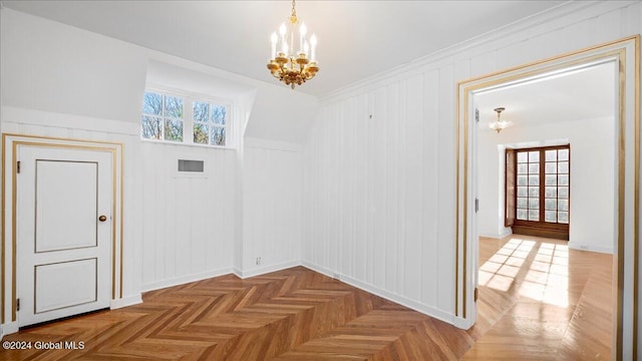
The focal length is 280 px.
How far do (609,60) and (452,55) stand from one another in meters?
1.18

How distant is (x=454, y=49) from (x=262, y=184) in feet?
9.90

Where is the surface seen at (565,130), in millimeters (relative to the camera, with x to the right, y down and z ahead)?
(5359, -1089, 6219)

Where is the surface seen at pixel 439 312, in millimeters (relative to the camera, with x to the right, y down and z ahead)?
(1221, 1355, 2912)

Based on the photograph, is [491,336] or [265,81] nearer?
[491,336]

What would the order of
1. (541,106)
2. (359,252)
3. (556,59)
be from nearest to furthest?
(556,59) < (359,252) < (541,106)

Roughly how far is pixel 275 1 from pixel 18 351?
3.46m

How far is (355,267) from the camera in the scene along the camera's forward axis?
3865 millimetres

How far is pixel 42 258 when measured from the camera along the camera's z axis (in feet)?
8.89

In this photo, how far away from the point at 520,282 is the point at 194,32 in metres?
5.08

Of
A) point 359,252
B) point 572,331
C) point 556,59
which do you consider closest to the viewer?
point 556,59

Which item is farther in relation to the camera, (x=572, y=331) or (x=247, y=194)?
(x=247, y=194)

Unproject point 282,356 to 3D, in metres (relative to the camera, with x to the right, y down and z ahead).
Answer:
(-0.31, 1.43, 2.29)

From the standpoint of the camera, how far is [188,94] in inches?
157

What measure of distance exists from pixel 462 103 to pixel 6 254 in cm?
443

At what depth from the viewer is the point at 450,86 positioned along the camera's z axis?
2.88m

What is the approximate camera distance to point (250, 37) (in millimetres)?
2742

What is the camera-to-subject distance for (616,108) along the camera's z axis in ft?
6.54

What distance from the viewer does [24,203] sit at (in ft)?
8.59

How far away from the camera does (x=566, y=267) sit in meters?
4.71

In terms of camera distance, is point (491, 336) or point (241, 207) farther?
point (241, 207)

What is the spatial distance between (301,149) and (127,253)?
2.78 metres

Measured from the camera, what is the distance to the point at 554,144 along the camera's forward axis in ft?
23.3
